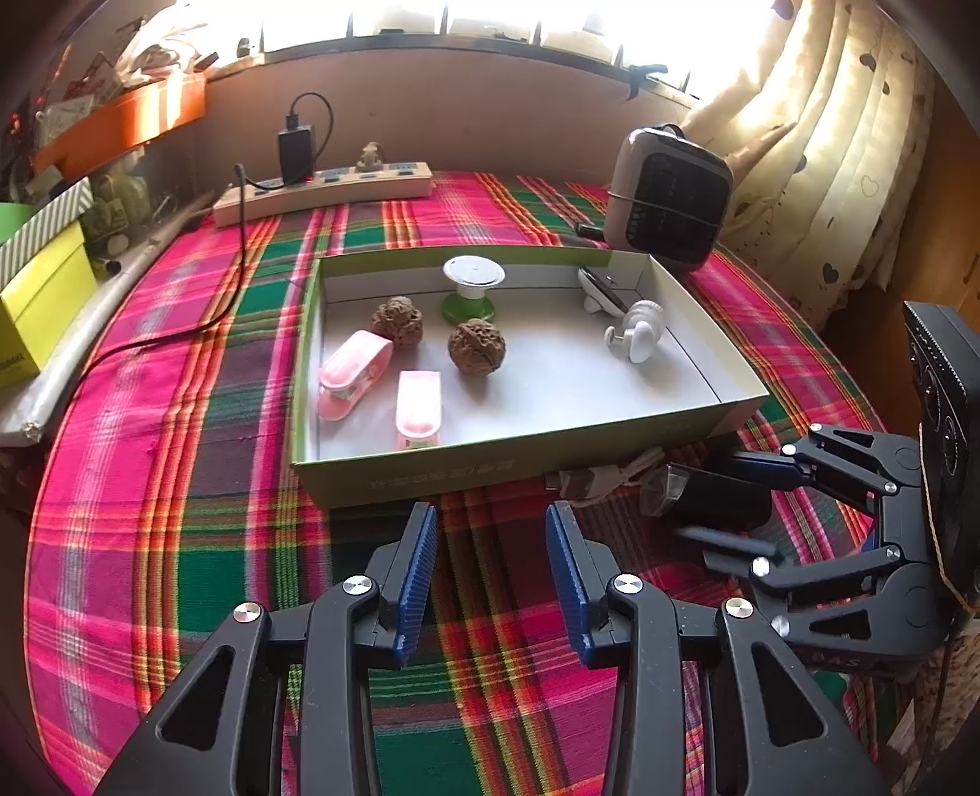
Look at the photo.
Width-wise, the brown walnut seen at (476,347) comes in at 28 mm.
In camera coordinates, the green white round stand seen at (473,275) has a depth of 200 mm.
